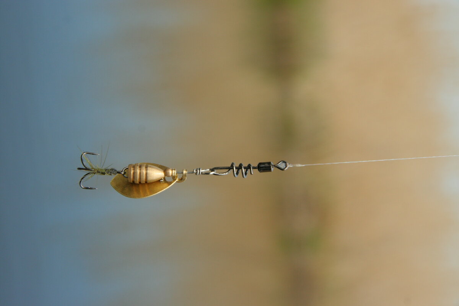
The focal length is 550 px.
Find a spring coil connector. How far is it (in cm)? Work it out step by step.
Location: (241, 168)
Opposite edges: (190, 172), (287, 165)
Span in the image = √((287 - 190)² + (172 - 165)²) = 97 px
Actual span ≈ 3.2 cm
Distance from the camera = focal length × actual span / span in the image = 550 × 3.2 / 97 = 18.1 cm
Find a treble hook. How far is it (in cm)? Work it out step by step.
Location: (94, 170)
Opposite edges: (76, 168), (123, 174)
Span in the image = √((123 - 76)² + (174 - 168)²) = 47 px
Actual span ≈ 1.6 cm
Distance from the camera = focal length × actual span / span in the image = 550 × 1.6 / 47 = 18.7 cm
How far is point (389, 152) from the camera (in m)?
0.226
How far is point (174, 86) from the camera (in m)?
0.226
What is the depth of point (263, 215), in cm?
22.5
